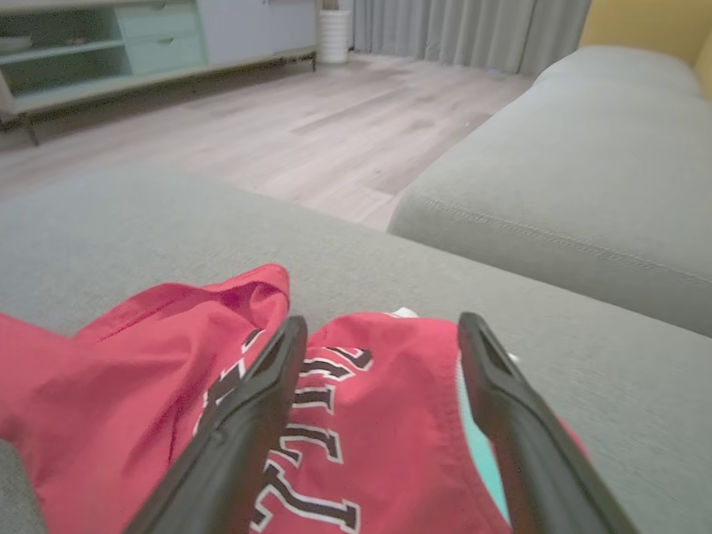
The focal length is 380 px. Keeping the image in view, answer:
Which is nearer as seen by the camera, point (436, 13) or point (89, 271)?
point (89, 271)

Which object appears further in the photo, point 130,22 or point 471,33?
point 471,33

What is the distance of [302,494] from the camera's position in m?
0.155

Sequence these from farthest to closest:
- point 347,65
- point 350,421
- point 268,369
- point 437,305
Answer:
1. point 347,65
2. point 437,305
3. point 350,421
4. point 268,369

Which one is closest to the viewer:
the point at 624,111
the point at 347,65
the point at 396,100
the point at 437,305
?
the point at 437,305

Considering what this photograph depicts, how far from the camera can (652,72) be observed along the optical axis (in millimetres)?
1427

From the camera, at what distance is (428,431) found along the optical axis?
0.433 ft

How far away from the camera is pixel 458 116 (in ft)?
6.994

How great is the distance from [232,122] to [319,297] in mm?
1945

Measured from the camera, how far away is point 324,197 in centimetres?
130.8

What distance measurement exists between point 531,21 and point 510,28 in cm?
16.4

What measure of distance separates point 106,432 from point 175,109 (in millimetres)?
2346

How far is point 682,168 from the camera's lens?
1.912 ft

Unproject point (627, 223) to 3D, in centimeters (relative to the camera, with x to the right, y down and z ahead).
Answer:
(34.3, -5.6, 45.8)

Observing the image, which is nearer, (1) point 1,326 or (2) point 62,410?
(2) point 62,410

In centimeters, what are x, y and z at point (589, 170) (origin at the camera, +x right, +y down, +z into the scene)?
(35.5, -14.6, 55.8)

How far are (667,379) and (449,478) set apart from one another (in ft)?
0.666

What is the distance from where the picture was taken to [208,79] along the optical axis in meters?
2.694

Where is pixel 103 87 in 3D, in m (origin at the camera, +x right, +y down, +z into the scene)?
(-1.177, -0.837, 1.839)

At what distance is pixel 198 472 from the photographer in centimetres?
6.3

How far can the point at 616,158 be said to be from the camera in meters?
0.597

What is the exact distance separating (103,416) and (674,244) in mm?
573

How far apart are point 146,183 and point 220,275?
25.5cm
